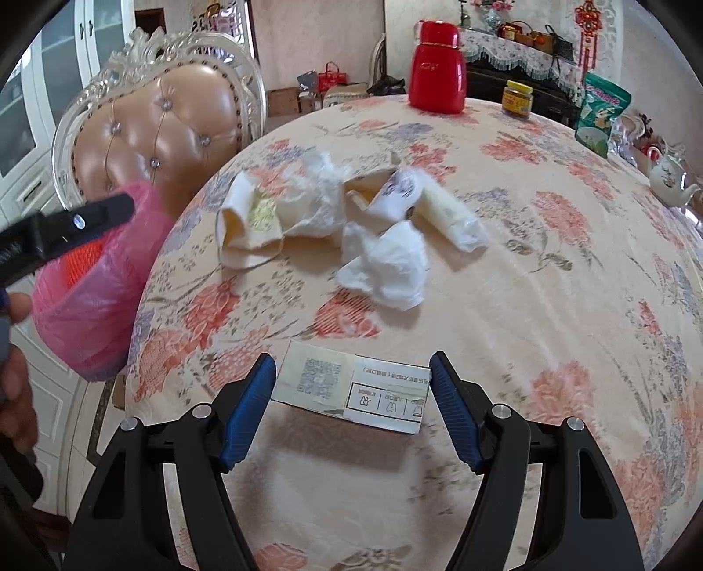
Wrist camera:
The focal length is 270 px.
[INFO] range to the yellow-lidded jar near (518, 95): 0.49 m
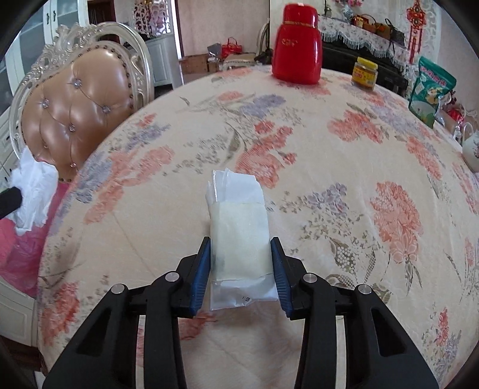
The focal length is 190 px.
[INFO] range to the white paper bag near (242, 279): 0.10 m
